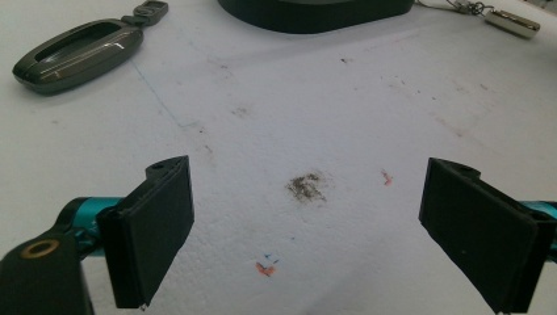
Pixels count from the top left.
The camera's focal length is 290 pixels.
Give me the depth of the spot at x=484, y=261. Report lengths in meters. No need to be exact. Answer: Maybe 0.07 meters.
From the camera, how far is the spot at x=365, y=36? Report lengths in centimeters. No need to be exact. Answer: It's 32 centimeters away.
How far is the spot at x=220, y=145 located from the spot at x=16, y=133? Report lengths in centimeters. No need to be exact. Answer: About 12 centimeters apart.
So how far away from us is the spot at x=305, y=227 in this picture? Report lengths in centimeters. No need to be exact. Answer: It's 15 centimeters away.
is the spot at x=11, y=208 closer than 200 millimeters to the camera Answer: yes
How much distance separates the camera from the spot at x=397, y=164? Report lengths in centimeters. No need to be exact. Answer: 20 centimeters from the camera.
